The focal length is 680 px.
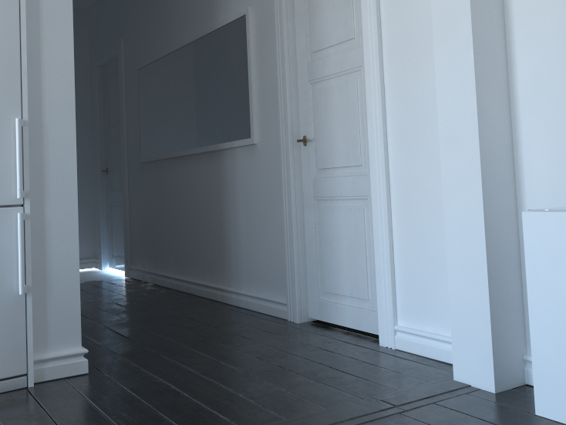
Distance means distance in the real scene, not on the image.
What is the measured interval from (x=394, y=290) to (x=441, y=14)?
1417 millimetres

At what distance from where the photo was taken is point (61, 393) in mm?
3051

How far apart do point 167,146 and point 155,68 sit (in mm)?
782

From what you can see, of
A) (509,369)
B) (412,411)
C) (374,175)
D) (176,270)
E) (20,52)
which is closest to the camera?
(412,411)

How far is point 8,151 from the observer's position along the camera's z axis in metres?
3.09

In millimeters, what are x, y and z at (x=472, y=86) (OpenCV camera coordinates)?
(762, -504, 2676)

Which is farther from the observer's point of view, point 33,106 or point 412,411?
point 33,106

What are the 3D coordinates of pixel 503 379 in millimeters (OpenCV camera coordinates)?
(868, 652, 2730)

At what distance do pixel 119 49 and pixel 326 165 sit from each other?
3882 millimetres

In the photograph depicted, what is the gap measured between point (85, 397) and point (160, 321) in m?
1.62

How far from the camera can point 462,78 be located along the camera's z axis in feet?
8.92

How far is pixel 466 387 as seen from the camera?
9.18 feet

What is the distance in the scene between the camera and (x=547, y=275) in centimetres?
201

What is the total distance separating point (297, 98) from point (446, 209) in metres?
1.68

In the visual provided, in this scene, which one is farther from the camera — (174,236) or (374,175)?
(174,236)

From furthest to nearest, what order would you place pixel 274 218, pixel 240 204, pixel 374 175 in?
pixel 240 204
pixel 274 218
pixel 374 175

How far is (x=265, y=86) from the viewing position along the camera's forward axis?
4510mm

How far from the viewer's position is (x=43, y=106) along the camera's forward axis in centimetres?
324

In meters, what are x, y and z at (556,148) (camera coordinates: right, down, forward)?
(1.06, -0.25, 2.59)

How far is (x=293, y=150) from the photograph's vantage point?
14.0ft

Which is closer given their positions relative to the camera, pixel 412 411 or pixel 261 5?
pixel 412 411

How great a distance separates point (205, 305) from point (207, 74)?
176 centimetres

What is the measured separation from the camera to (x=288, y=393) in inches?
113
